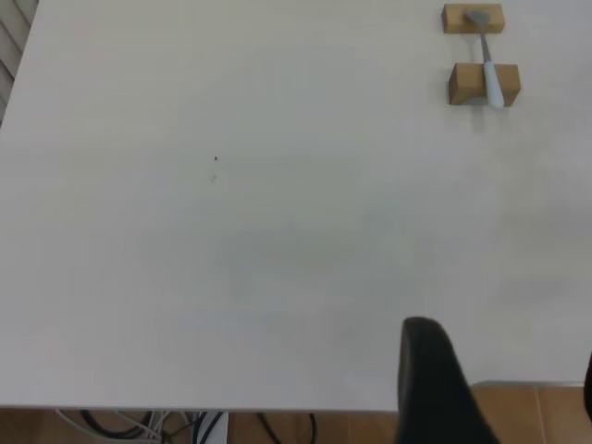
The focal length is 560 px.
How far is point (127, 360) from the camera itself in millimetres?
469

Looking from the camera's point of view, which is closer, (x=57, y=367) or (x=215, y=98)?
(x=57, y=367)

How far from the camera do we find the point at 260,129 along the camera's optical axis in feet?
1.875

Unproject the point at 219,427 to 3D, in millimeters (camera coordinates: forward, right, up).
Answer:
(1169, -169, -409)

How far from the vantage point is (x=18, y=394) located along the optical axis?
0.457 m

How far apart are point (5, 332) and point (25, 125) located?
217mm

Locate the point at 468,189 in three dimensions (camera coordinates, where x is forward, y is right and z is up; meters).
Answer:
(0.537, 0.157, 0.038)

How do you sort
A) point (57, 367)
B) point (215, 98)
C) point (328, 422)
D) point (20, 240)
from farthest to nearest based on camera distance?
point (328, 422), point (215, 98), point (20, 240), point (57, 367)

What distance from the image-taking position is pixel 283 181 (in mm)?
544

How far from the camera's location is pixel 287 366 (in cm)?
46.4

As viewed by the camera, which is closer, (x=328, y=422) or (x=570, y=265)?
(x=570, y=265)

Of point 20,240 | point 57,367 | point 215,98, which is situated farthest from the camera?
point 215,98

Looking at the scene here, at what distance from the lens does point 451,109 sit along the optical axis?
579 millimetres

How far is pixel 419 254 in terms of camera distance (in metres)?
0.507

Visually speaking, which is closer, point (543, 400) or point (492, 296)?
point (492, 296)

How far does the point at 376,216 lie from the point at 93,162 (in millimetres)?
280

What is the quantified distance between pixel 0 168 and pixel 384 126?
378 mm

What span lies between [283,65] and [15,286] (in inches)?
13.42

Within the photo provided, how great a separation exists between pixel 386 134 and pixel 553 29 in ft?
0.773

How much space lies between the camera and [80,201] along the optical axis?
0.537 metres

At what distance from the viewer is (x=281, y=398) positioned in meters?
0.453

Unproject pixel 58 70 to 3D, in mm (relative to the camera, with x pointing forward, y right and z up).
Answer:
(609, -259, 169)

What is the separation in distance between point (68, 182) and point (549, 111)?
1.571 feet
